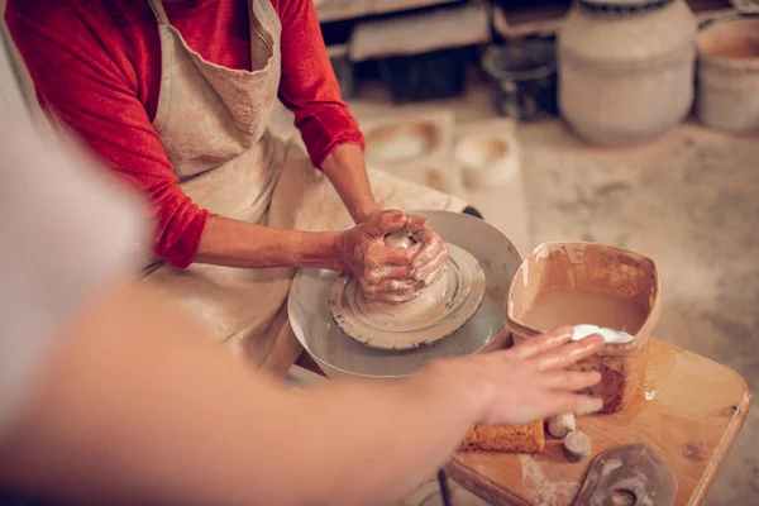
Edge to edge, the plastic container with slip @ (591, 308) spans 0.18 metres.
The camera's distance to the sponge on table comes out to 1.20 metres.
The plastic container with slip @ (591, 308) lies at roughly 1.29 metres from the camera.
